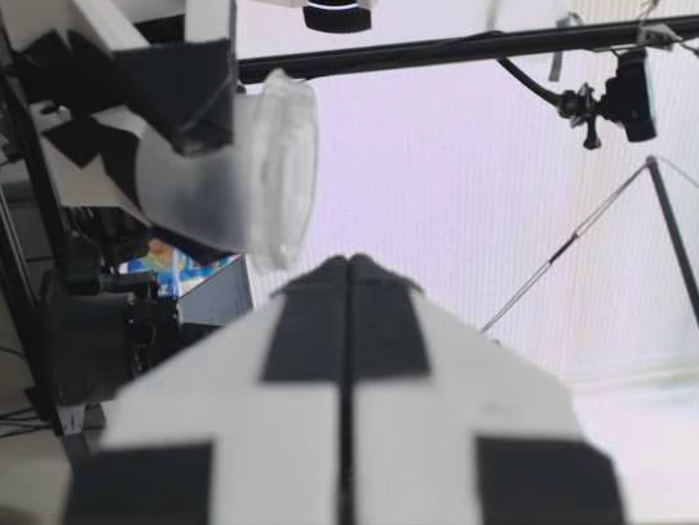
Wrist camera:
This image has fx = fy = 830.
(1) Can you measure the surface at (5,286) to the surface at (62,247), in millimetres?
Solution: 169 mm
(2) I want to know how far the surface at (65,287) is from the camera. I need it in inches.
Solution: 29.8 in
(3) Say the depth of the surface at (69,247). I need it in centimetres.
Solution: 80.3 cm
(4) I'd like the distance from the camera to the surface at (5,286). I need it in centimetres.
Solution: 65.5 cm
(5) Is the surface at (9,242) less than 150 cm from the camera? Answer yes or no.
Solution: Yes
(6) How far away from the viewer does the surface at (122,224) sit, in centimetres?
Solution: 82.1 cm
